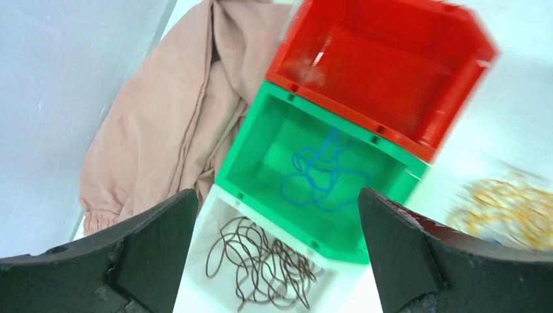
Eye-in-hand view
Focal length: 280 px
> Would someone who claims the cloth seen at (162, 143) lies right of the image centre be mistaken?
yes
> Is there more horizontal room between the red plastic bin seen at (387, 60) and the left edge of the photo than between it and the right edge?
yes
